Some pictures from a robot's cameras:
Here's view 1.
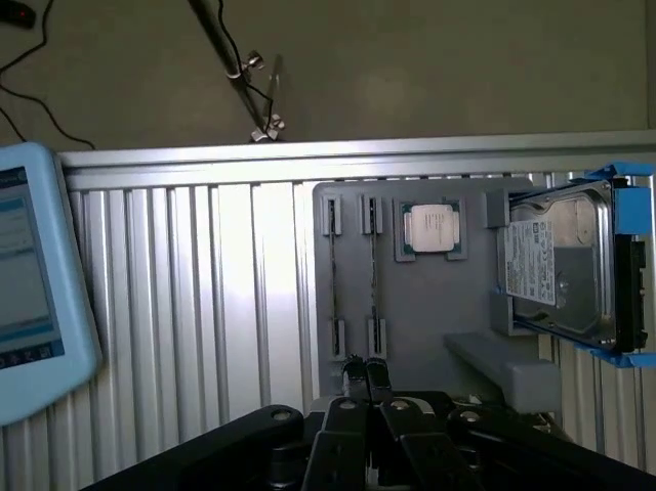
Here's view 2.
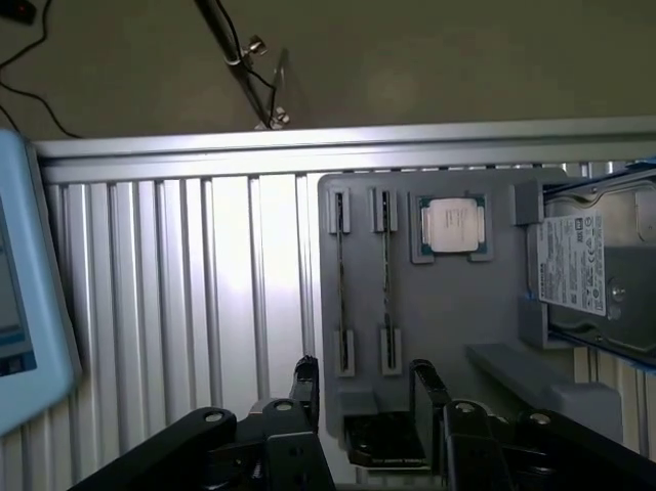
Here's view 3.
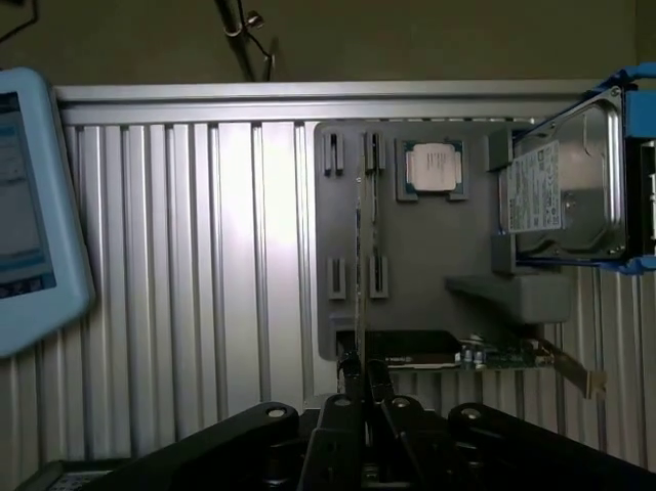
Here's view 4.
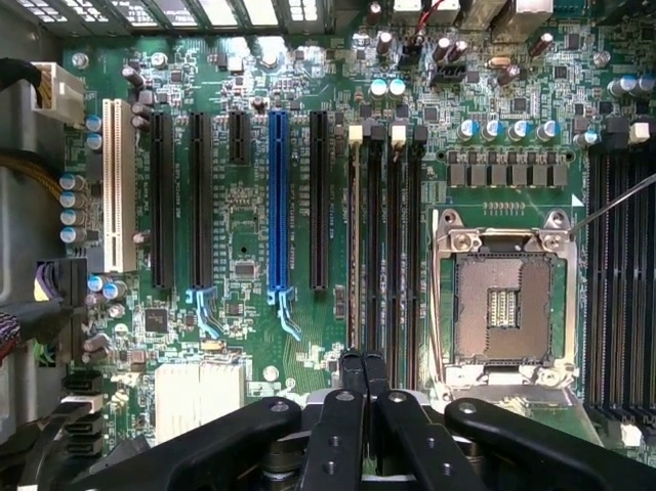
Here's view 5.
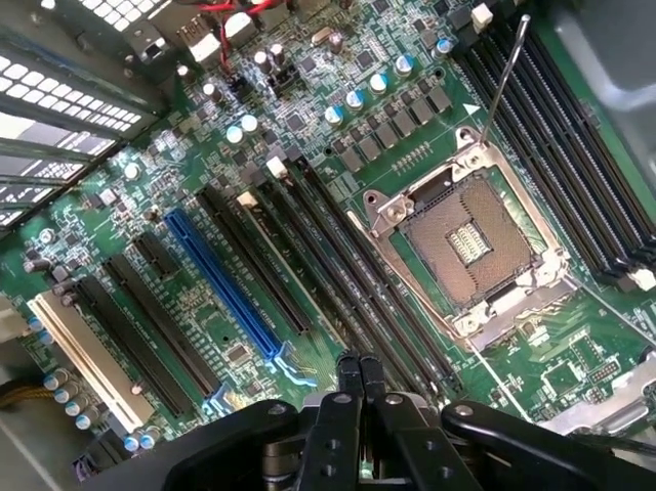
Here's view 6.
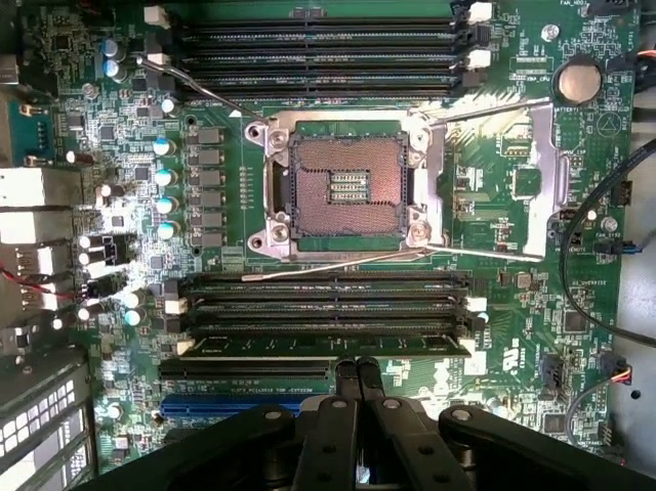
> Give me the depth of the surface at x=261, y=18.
About 0.193 m.
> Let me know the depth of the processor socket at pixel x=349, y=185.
About 0.203 m.
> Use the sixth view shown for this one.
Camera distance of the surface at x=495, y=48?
About 0.196 m.
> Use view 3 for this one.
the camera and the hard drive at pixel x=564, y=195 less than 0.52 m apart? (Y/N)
Y.
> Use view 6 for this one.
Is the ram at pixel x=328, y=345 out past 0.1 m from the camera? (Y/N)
Y.
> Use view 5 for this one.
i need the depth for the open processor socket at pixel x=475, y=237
About 0.207 m.
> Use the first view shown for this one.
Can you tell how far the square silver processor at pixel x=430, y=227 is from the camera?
About 0.358 m.
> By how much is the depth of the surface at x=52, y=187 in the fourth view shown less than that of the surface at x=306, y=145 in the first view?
0.170 m.
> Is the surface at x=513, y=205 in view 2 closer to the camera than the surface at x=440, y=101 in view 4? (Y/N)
N.
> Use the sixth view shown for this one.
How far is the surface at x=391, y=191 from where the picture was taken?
About 0.203 m.
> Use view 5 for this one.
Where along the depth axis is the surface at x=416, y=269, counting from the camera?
About 0.210 m.
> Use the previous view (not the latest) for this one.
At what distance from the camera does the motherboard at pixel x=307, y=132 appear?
About 0.203 m.
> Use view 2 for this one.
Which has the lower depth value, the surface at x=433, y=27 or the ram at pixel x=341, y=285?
The ram at pixel x=341, y=285.
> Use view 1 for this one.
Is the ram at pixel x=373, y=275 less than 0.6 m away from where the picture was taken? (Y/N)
Y.
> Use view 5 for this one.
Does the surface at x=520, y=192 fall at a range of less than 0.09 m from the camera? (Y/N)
N.
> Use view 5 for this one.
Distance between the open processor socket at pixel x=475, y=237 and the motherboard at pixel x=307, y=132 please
About 0.101 m.
